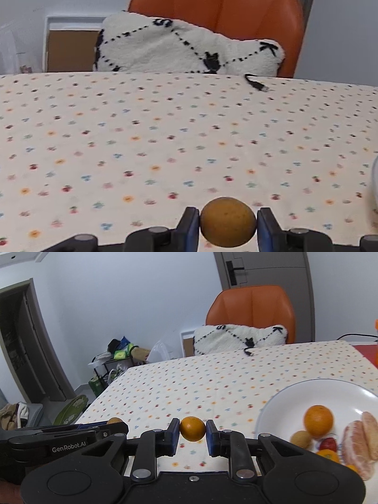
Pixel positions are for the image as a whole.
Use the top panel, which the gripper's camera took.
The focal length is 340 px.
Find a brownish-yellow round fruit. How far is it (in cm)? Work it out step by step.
Pixel: (227, 222)
Edge pixels: (228, 197), (228, 247)
Span in the image = 247 − 197 = 50 px
Real span ≈ 2.4 cm
Distance = focal length × real span / span in the image = 340 × 2.4 / 50 = 16.3 cm
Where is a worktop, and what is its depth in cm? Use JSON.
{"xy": [143, 150], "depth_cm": 31.9}
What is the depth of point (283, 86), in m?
0.521
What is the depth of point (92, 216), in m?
0.237
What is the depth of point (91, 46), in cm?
146.0
